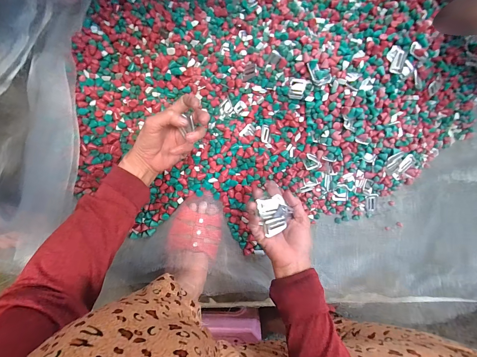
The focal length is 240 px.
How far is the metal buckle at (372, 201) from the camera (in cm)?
51.5
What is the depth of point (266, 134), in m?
0.474
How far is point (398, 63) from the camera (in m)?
0.427
